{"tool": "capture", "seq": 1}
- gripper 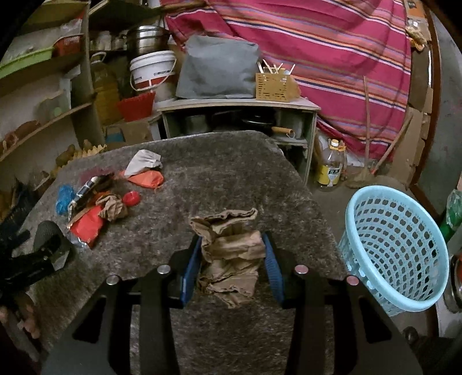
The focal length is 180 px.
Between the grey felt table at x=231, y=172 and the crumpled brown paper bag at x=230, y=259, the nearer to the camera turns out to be the crumpled brown paper bag.
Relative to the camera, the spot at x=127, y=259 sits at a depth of 18.6 centimeters.
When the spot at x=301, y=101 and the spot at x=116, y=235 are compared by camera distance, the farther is the spot at x=301, y=101.
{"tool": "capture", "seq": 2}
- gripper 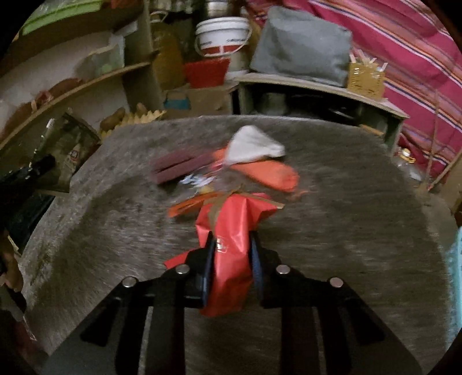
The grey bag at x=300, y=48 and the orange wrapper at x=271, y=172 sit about 69.3 centimeters from each other.
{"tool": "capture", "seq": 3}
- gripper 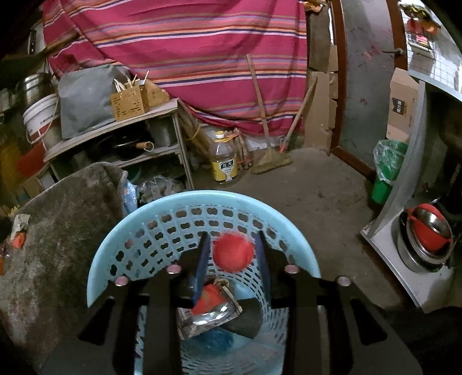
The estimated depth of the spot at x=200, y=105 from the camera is 104.4 centimeters.
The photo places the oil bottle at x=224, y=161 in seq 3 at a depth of 102.2 centimeters.
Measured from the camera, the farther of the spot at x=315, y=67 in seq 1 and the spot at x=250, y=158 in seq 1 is the spot at x=315, y=67 in seq 1.
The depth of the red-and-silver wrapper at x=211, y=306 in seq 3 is 26.1 centimeters.
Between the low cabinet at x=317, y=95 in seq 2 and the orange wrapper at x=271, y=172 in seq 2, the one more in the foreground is the orange wrapper.
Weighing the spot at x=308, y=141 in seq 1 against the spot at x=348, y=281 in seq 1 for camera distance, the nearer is the spot at x=348, y=281 in seq 1.
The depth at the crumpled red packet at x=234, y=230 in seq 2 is 10.3 centimeters.
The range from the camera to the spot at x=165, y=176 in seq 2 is 21.2 centimeters.
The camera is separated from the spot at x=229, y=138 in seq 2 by 33.0 centimeters.
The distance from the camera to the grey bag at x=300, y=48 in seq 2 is 53.5 centimeters.
